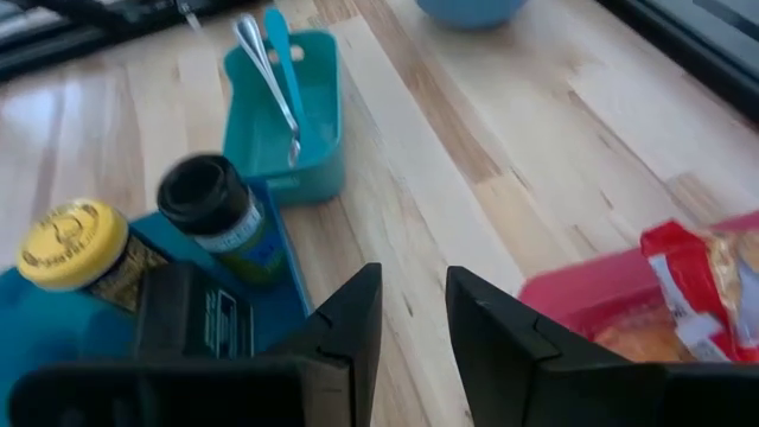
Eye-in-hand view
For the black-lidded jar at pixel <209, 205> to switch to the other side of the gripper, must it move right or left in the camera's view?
right
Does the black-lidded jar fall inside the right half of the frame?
no
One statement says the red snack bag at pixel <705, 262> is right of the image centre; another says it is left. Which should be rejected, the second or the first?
the second
